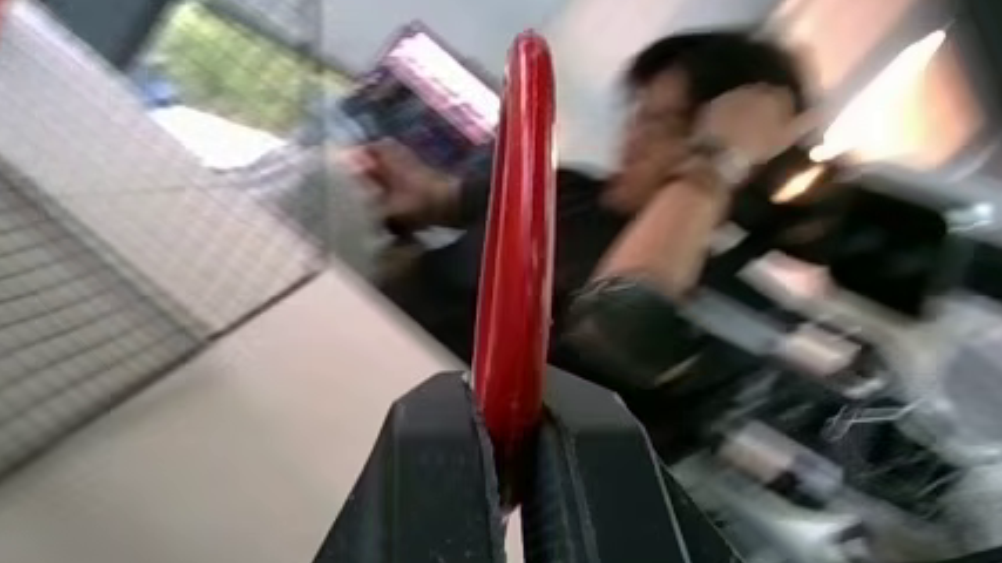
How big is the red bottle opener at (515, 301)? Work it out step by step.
Real size ≈ 4.5 cm
Opposite edges: (500, 481), (538, 35)
Size in pixels = √((538 - 500)² + (481 - 35)²) = 448 px
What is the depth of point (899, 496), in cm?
33.6
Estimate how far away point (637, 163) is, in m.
0.99
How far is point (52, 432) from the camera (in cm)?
33.3
